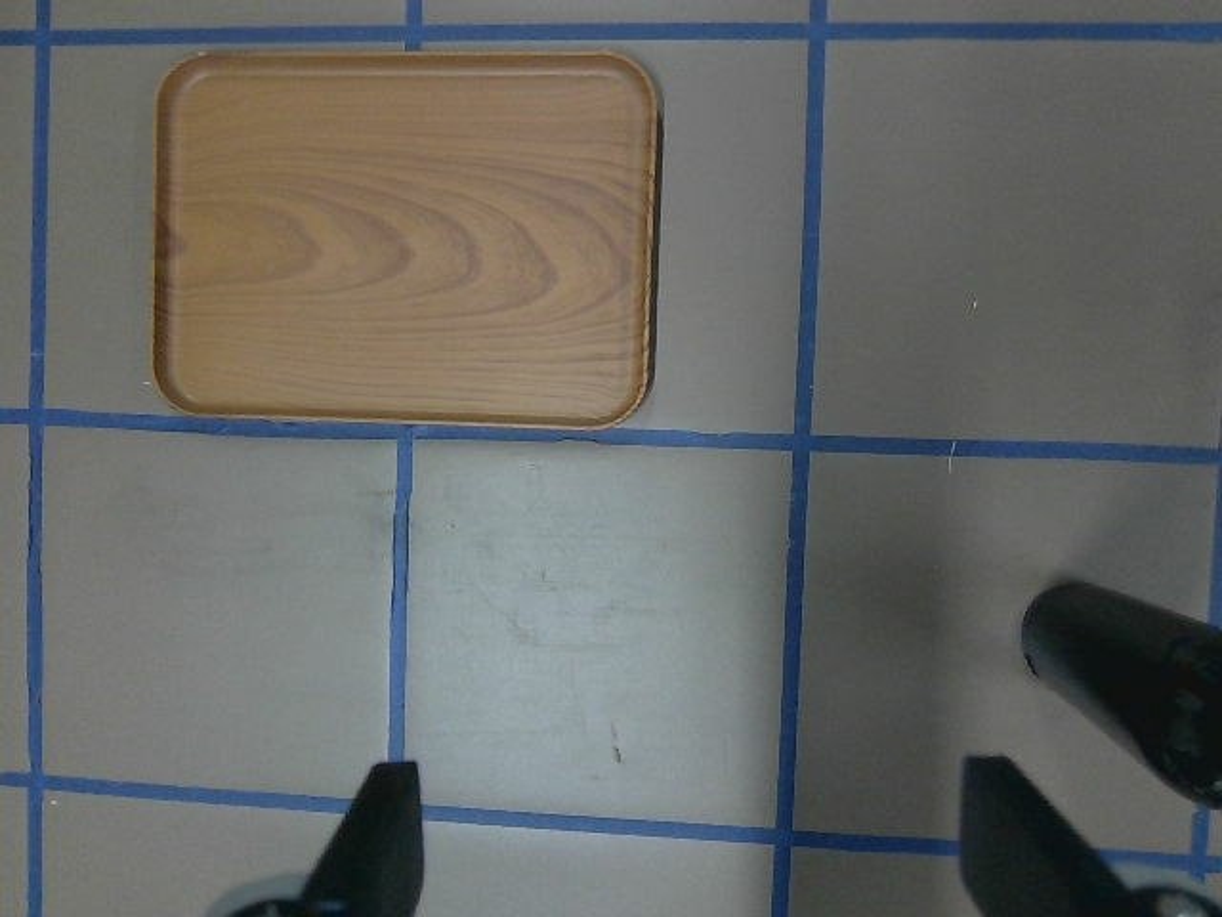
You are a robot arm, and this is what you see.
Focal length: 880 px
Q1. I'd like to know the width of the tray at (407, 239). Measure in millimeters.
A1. About 221 mm

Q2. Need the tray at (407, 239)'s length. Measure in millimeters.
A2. About 311 mm

